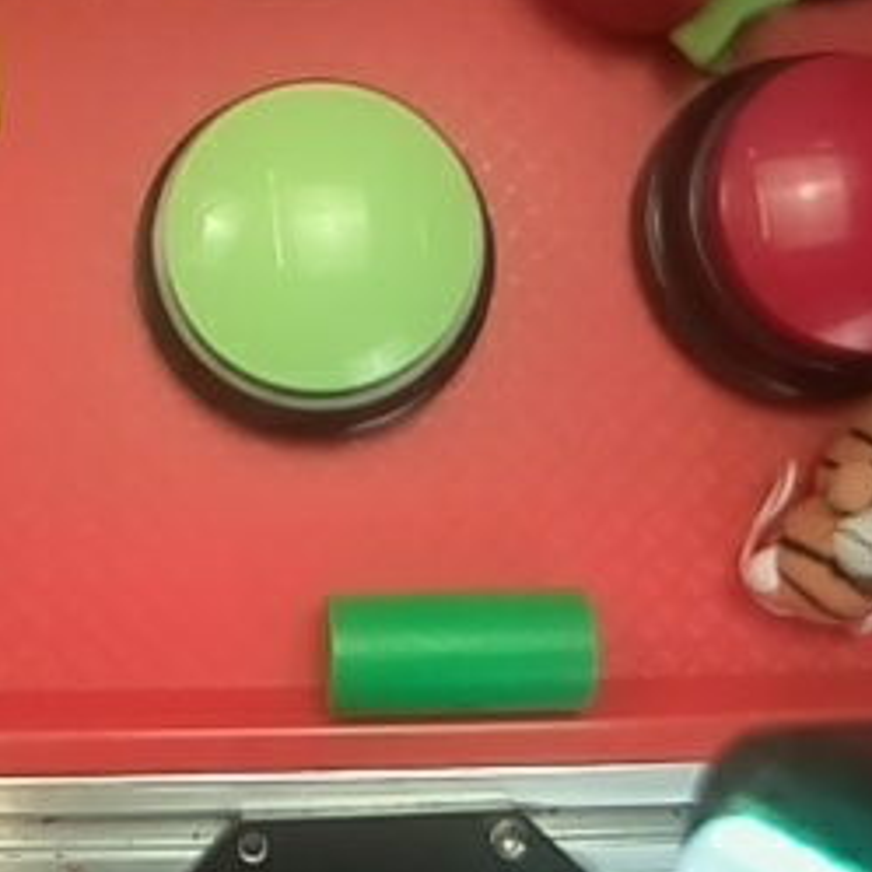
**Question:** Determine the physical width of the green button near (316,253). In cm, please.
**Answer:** about 8.0 cm

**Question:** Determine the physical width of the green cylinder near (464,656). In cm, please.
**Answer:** about 2.8 cm

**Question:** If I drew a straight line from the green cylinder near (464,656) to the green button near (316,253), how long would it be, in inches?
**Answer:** about 3.8 in

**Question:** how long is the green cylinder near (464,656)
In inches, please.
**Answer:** about 2.4 in

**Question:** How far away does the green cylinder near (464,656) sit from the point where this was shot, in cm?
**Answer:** about 26.2 cm

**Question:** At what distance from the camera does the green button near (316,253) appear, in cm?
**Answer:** about 26.0 cm

